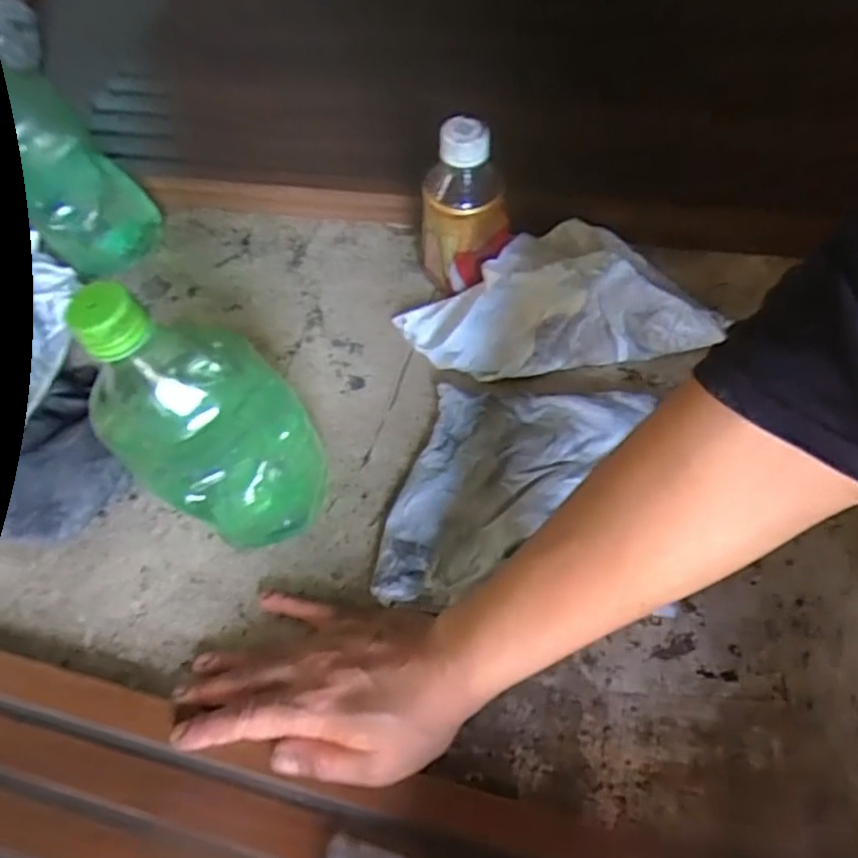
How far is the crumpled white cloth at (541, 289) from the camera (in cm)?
49.0
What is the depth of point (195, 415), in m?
0.325
